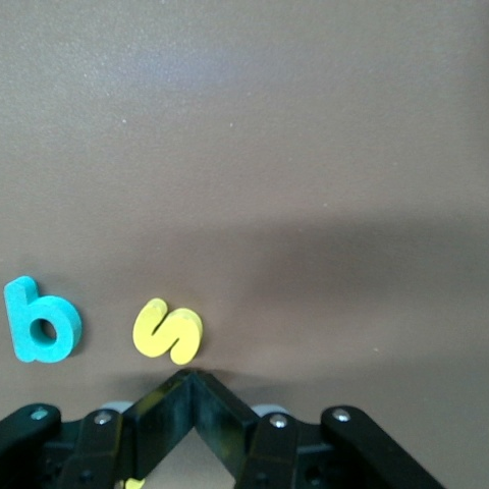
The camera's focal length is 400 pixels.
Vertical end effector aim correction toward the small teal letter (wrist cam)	up
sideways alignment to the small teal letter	left by 0.06 metres
